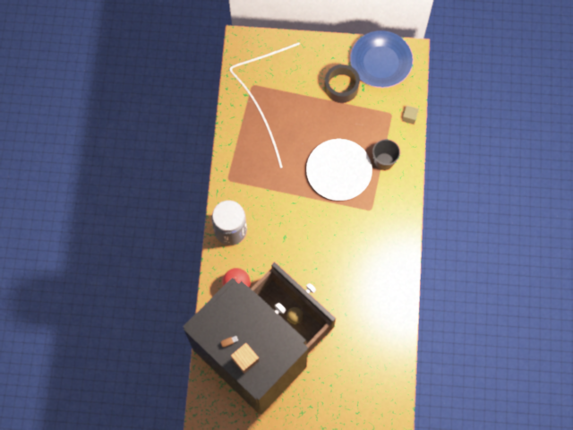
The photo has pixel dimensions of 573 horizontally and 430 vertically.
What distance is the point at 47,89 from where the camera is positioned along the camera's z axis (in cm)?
377.4

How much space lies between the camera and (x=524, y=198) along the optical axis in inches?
143.48

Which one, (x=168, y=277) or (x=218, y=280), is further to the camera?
(x=168, y=277)

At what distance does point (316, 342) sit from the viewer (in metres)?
2.783

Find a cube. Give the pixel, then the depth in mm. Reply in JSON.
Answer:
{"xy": [244, 358], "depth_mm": 2510}

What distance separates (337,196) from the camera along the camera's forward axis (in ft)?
9.656

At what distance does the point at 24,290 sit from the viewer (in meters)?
3.551

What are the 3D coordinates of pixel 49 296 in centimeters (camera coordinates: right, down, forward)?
(-77.5, 26.5, 354.5)

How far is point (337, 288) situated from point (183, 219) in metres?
0.904

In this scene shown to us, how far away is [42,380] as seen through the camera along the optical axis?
136.21 inches

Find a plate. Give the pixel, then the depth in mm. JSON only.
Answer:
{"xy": [381, 58], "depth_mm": 3083}

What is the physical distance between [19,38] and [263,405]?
1830mm

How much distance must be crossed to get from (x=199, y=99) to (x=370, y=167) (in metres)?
0.991

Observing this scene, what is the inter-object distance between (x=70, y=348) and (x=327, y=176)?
3.607 ft

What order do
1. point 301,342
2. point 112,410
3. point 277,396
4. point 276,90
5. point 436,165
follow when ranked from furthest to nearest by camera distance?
point 436,165, point 112,410, point 276,90, point 277,396, point 301,342

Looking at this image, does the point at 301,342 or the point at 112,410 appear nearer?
the point at 301,342

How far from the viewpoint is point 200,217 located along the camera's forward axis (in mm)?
3627

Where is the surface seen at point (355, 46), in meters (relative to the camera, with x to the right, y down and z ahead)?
(0.197, -0.479, 3.076)

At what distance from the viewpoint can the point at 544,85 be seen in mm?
3772
